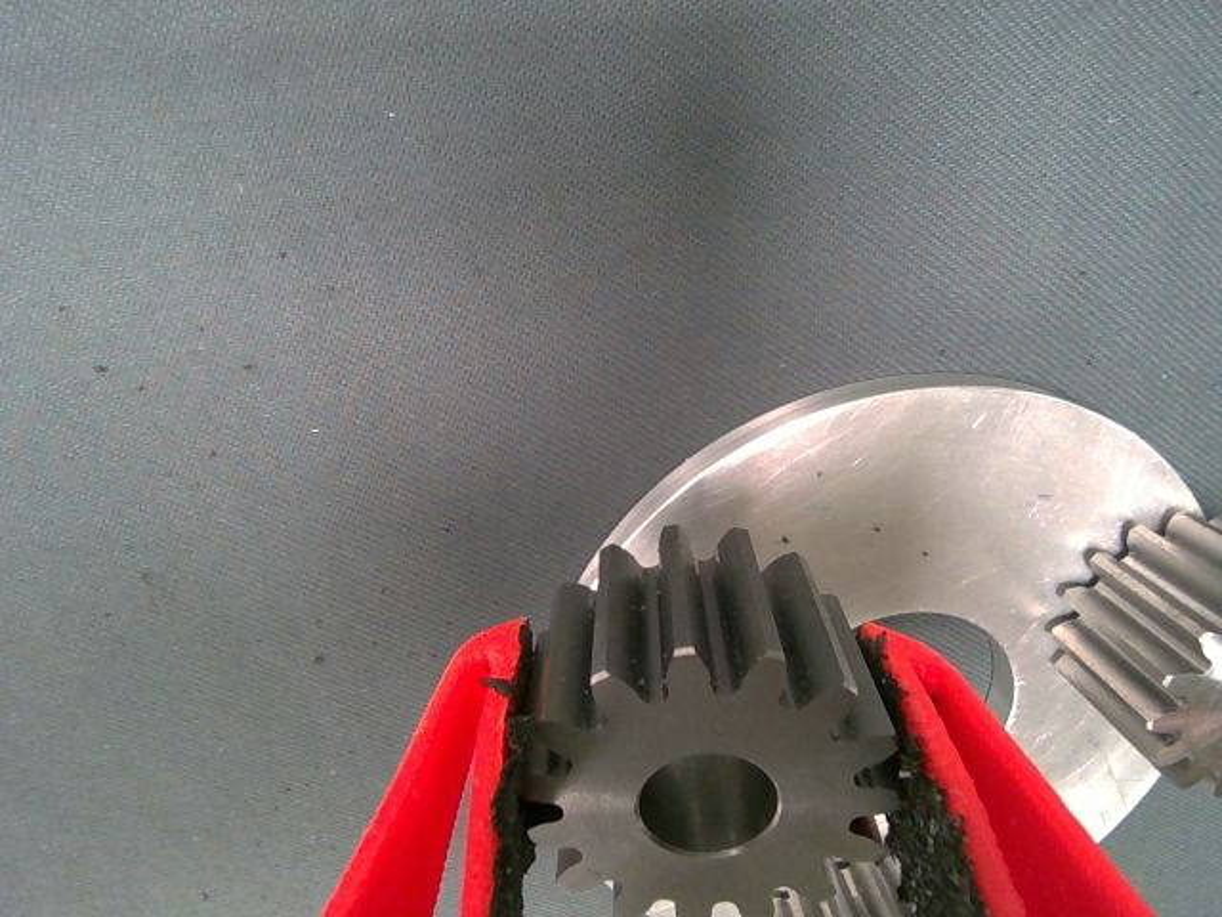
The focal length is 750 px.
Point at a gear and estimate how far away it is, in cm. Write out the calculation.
Location: (715, 736)
Edge pixels: (535, 722), (890, 722)
Size in the image = 890 − 535 = 355 px
Real size ≈ 3.6 cm
Distance = focal length × real size ÷ size in the image = 750 × 3.6 ÷ 355 = 7.6 cm
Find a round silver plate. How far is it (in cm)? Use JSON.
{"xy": [951, 495], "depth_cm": 13.9}
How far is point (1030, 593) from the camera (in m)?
0.149
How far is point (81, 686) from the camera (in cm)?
13.8
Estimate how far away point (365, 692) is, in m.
0.146
